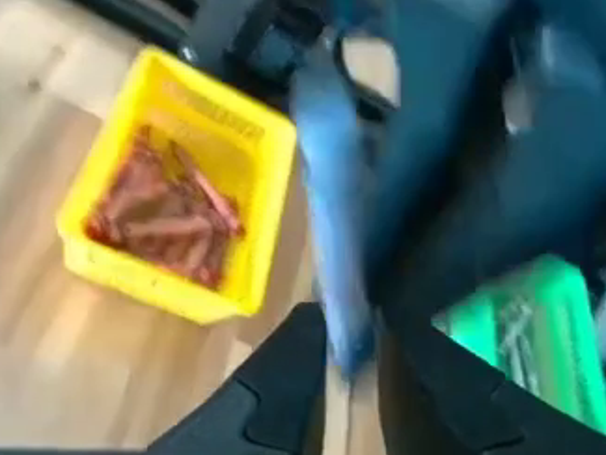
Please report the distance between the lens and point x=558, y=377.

49.0 centimetres

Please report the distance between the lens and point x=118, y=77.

43.6 centimetres

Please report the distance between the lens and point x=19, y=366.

30.8 centimetres

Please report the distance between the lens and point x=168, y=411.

33.6 centimetres

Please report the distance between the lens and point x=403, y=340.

8.7 centimetres

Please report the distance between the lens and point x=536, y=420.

6.4 centimetres

